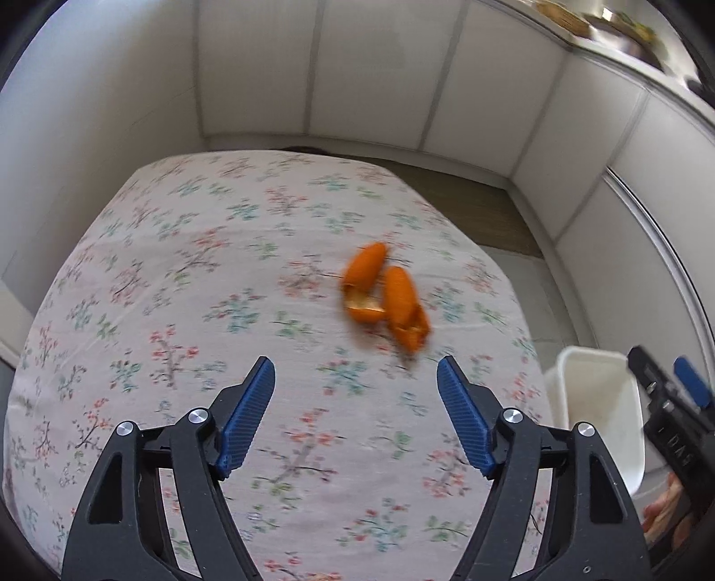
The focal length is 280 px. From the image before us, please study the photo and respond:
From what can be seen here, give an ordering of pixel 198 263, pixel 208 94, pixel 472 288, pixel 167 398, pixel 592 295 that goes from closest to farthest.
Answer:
pixel 167 398 → pixel 198 263 → pixel 472 288 → pixel 592 295 → pixel 208 94

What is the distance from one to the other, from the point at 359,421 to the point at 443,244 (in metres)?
0.233

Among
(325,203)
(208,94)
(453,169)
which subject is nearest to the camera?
(325,203)

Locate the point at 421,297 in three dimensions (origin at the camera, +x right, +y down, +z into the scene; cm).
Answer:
(6.4, 0.5, 27.1)

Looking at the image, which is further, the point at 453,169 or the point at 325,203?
the point at 453,169

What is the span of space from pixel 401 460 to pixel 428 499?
42mm

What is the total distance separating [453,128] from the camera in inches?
31.18

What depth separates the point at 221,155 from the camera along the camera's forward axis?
1.155 ft

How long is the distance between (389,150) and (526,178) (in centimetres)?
52.8

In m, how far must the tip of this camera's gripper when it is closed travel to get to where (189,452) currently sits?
0.089

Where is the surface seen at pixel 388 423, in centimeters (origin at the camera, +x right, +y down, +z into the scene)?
(2.4, 10.2, 19.7)

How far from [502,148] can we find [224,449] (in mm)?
1125

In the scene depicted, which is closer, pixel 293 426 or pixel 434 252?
pixel 293 426

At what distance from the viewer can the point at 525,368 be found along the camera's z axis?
241 millimetres

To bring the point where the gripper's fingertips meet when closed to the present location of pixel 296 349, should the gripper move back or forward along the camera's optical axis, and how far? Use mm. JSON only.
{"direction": "forward", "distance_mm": 91}

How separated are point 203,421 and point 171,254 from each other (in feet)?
0.821

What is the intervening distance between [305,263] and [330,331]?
0.075 m

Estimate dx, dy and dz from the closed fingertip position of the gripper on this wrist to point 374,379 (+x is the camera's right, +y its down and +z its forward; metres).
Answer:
(0.014, 0.036, 0.087)

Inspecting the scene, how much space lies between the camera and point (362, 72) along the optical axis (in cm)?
64.0

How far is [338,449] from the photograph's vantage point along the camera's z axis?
18.0cm

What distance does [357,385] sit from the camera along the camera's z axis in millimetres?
212

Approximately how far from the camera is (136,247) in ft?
0.789

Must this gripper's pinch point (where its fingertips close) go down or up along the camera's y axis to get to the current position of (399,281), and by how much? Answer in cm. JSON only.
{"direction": "up", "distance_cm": 4.5}

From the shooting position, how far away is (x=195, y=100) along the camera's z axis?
64.4cm

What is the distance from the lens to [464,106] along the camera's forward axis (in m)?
0.713

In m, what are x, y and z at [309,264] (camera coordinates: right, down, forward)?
(-0.047, -0.028, 0.268)

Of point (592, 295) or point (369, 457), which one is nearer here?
point (369, 457)
